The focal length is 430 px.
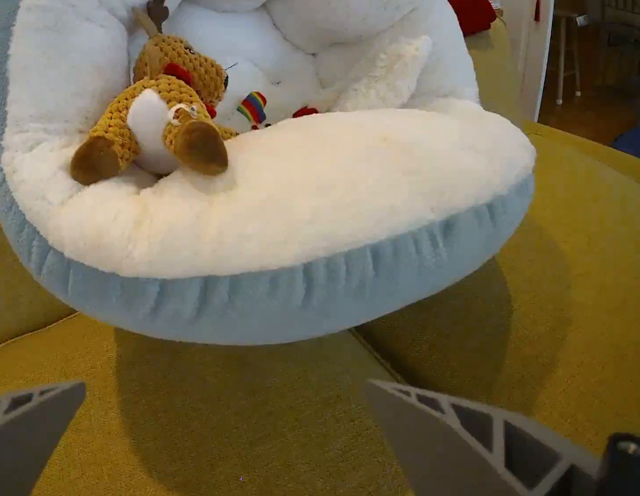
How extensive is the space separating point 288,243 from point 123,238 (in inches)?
3.31

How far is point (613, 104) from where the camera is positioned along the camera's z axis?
10.371 feet

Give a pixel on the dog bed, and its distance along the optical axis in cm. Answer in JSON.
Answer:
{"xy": [270, 295], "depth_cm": 22.7}

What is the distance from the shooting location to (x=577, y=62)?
306.7 centimetres

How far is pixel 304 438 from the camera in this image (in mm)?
310

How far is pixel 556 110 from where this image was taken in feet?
9.880

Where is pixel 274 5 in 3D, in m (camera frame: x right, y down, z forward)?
(-0.044, -0.274, 0.478)

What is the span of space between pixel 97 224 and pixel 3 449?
156 millimetres

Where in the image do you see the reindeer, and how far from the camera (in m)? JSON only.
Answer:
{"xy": [160, 119], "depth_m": 0.243}

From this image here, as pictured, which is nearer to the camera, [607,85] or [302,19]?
[302,19]

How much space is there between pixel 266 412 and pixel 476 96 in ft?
1.395

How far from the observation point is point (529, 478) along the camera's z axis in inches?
3.02

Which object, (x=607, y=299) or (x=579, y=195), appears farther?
(x=579, y=195)

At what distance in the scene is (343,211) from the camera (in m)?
0.242

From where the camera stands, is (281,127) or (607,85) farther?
(607,85)

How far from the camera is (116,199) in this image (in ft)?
0.701

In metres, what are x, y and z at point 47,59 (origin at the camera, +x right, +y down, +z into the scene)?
(-0.167, -0.122, 0.237)

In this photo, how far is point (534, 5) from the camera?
2.248m

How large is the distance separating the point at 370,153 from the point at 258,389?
0.201 metres
